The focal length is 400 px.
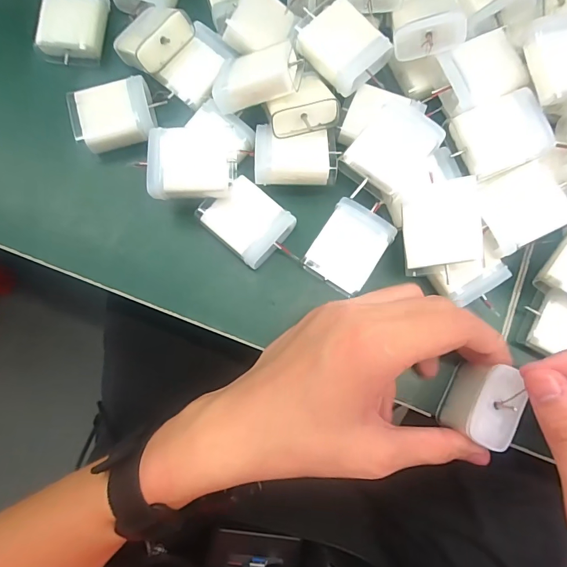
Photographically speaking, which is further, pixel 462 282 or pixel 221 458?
pixel 462 282

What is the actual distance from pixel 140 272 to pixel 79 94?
12.5cm

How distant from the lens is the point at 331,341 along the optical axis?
19.4cm

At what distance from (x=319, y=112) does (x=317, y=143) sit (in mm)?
18

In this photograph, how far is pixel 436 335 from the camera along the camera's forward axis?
7.37 inches

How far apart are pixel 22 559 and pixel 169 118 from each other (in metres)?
0.29

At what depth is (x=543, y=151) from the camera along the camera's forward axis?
236 millimetres

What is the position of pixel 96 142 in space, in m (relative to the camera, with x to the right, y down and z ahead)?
(-0.124, -0.093, 0.265)

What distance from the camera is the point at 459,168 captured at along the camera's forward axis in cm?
25.0

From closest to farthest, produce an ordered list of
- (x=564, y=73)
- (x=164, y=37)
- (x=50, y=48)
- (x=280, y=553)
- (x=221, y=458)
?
1. (x=221, y=458)
2. (x=564, y=73)
3. (x=164, y=37)
4. (x=50, y=48)
5. (x=280, y=553)

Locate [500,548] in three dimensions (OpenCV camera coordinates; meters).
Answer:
(0.188, 0.230, 0.346)

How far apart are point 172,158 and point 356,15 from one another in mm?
144

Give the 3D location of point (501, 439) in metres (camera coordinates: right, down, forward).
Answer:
(0.107, 0.076, 0.196)

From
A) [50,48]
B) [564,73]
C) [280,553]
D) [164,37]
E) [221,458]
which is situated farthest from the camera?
[280,553]

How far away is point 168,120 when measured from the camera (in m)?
0.28

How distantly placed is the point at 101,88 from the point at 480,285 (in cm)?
28.2

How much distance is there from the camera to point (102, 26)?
27.9 cm

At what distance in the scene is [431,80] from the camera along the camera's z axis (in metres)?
0.26

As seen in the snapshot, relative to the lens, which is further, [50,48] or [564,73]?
[50,48]

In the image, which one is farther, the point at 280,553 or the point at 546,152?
the point at 280,553

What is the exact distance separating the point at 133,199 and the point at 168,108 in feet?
0.23

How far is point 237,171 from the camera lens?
0.25 metres

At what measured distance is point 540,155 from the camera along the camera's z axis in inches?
9.33
